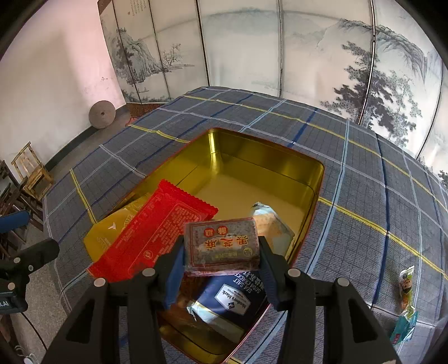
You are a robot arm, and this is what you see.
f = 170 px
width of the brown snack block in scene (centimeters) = 4.6
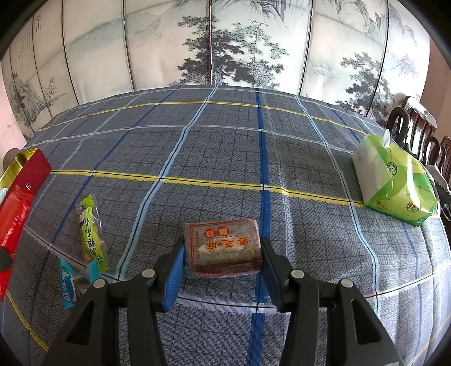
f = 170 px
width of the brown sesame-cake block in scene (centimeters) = 4.7
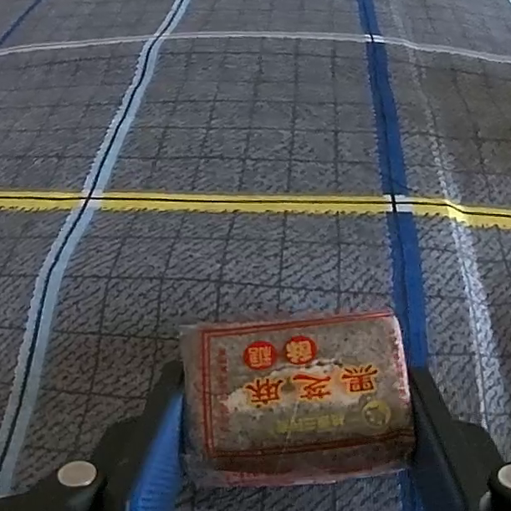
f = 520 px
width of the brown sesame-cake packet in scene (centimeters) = 4.7
